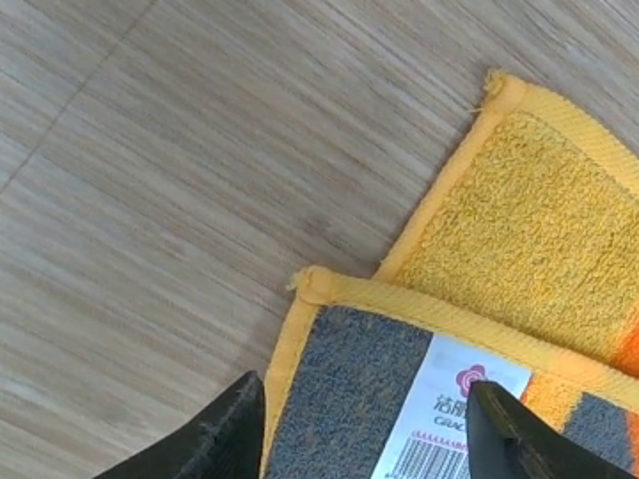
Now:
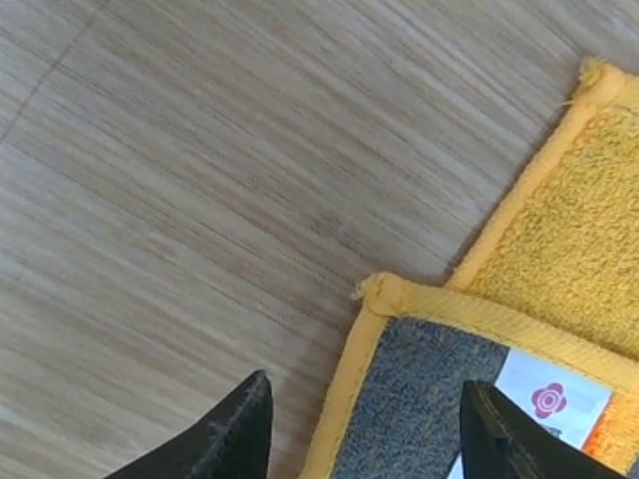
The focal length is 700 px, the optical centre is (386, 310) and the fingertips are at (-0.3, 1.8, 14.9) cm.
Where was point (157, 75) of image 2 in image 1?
[169, 96]
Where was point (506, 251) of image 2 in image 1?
[428, 244]
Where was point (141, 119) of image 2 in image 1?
[154, 134]
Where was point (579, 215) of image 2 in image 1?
[493, 211]
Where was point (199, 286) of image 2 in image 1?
[205, 281]
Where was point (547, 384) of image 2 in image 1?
[470, 365]
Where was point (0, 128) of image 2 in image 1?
[33, 141]
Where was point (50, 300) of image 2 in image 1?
[73, 293]
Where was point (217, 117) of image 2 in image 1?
[221, 133]
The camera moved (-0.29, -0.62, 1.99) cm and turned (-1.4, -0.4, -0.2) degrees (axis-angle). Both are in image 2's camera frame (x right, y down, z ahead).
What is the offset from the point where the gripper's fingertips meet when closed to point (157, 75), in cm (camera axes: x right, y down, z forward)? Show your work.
Same point in image 1: (169, 96)
Lens distortion: small
Without the rotation = (169, 96) rotated by (1.4, 0.4, 0.2) degrees = (173, 77)
Shift in x = 173 − 157 = 16 px
Pixels from centre = 173 − 386 = -213 px
Depth = (focal length × move right − pixels from centre × move ahead) / shift = (700 × (-0.29) − (-213) × 1.99) / 16 = (-203 − (-423.87)) / 16 = 220.87 / 16 = 13.8 cm
Right of the camera = (x − centre x) × depth / focal length = (157 − 386) × 13.8 / 700 = -4.5 cm
Down from the camera = (y − centre y) × depth / focal length = (75 − 310) × 13.8 / 700 = -4.6 cm
From the fingertips = (right, down, depth) − fingertips = (-4.5, -4.6, 13.8) − (-0.3, 1.8, 14.9) = (-4.2, -6.4, -1.1) cm
Is that point where the fingertips would close? no
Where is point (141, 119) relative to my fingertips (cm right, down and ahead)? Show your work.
Same point in image 1: (154, 134)
Lens distortion: small
Without the rotation = (154, 134) rotated by (1.4, 0.4, 0.2) degrees = (159, 115)
Shift in x = 159 − 141 = 18 px
Pixels from centre = 159 − 386 = -227 px
Depth = (focal length × move right − pixels from centre × move ahead) / shift = (700 × (-0.29) − (-227) × 1.99) / 18 = (-203 − (-451.73)) / 18 = 248.73 / 18 = 13.8 cm
Right of the camera = (x − centre x) × depth / focal length = (141 − 386) × 13.8 / 700 = -4.8 cm
Down from the camera = (y − centre y) × depth / focal length = (119 − 310) × 13.8 / 700 = -3.8 cm
From the fingertips = (right, down, depth) − fingertips = (-4.8, -3.8, 13.8) − (-0.3, 1.8, 14.9) = (-4.5, -5.6, -1.1) cm
Is that point where the fingertips would close? no
